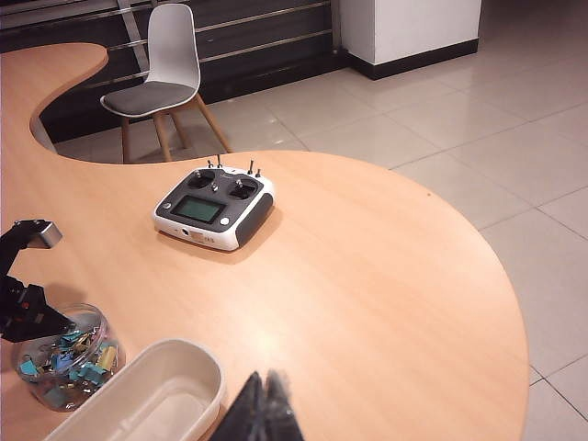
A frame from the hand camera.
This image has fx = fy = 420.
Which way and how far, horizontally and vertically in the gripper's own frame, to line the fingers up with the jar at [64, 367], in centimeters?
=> 23.8 centimeters to the left, 27.5 centimeters down
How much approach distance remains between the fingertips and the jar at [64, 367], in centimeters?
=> 22.2 centimeters
